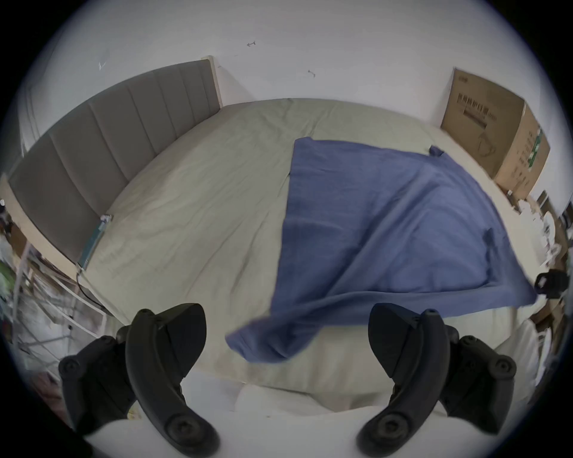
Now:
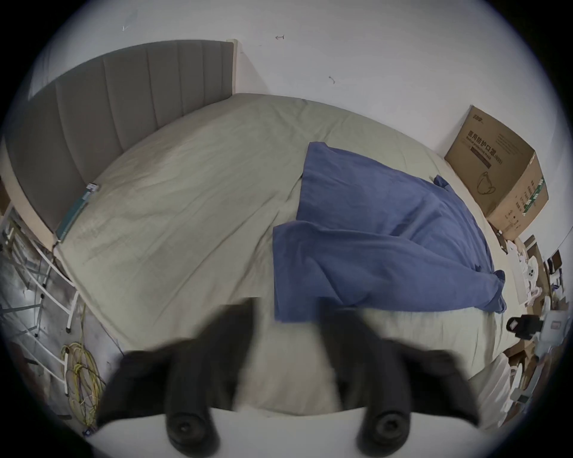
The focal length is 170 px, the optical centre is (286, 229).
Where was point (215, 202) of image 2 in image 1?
[214, 211]
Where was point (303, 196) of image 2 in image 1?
[291, 191]
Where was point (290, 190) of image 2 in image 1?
[280, 187]
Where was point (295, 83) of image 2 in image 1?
[277, 85]
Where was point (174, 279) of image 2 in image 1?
[186, 281]
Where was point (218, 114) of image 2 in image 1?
[209, 131]
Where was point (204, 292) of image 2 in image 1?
[211, 287]
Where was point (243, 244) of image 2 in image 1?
[240, 242]
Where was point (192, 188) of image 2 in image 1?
[194, 202]
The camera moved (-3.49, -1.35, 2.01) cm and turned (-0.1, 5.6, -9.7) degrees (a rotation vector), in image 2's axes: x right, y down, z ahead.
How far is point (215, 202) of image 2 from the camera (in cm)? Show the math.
Same point in image 1: (214, 211)
Lens distortion: small
Corrected for the turn = (214, 211) rotated by (0.1, -5.6, 9.7) degrees = (198, 196)
Disparity in x = 198 - 215 = -17 px
Pixels from centre = 198 - 286 = -88 px
Depth = (focal length × move right - pixels from centre × move ahead) / disparity = (170 × (-3.49) - (-88) × 2.01) / (-17) = (-593.3 - (-176.88)) / (-17) = -416.42 / (-17) = 24.5 cm
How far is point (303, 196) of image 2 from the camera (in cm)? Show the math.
Same point in image 1: (291, 191)
Lens distortion: small
Corrected for the turn = (291, 191) rotated by (0.1, -5.6, 9.7) degrees = (281, 191)
Disparity in x = 281 - 303 = -22 px
Pixels from centre = 281 - 286 = -5 px
Depth = (focal length × move right - pixels from centre × move ahead) / disparity = (170 × (-3.49) - (-5) × 2.01) / (-22) = (-593.3 - (-10.05)) / (-22) = -583.25 / (-22) = 26.5 cm
